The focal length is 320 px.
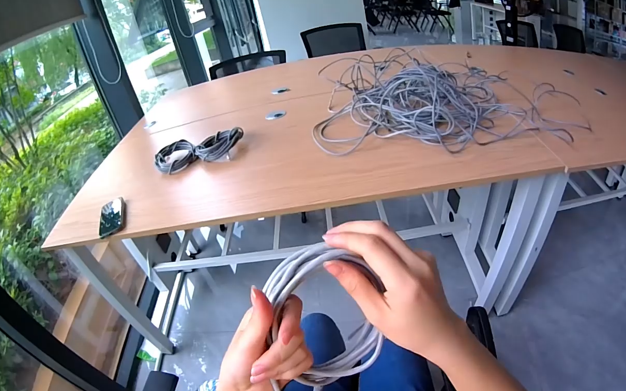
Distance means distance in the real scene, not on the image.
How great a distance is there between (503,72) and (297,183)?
100.4 cm

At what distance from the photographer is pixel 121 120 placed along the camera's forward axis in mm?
1320

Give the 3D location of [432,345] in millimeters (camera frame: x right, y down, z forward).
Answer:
(94, 114, 214)

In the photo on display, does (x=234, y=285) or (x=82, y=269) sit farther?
(x=234, y=285)

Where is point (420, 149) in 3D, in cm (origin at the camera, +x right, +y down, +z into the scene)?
(25.0, -10.8, 70.3)

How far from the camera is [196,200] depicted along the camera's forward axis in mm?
686

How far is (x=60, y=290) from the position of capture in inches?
45.94

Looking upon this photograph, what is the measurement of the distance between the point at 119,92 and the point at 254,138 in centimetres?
86.8

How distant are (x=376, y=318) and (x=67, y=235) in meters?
0.87

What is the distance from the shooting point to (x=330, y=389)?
1.732 feet

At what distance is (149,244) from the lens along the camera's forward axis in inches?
44.58

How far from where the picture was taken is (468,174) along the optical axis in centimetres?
63.3

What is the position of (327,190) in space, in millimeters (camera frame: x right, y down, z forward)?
(29, -11, 644)

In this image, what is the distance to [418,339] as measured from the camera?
21.3 cm

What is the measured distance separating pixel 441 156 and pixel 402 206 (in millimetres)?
1559

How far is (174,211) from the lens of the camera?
0.67m

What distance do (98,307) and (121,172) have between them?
77.1 centimetres

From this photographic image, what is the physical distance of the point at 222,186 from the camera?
2.351 feet

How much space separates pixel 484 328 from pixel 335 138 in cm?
55.6
